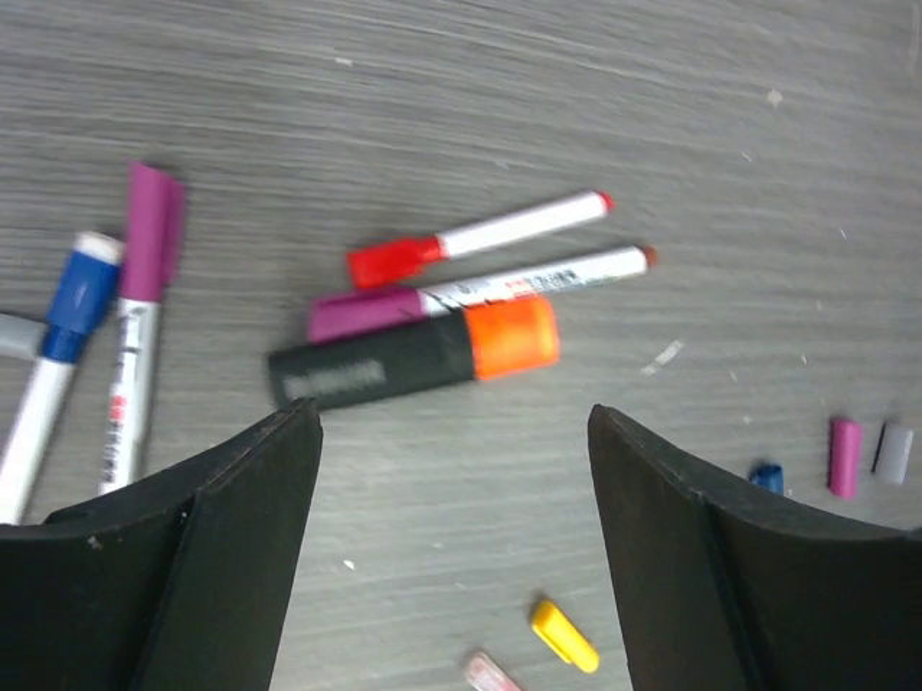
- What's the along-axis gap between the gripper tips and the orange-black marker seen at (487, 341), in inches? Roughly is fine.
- About 2 in, forward only.
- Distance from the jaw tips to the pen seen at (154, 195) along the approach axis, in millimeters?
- 63 mm more.
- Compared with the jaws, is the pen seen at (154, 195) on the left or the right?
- Left, judging by the image.
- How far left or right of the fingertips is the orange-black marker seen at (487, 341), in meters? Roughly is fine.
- It's 0.01 m right.
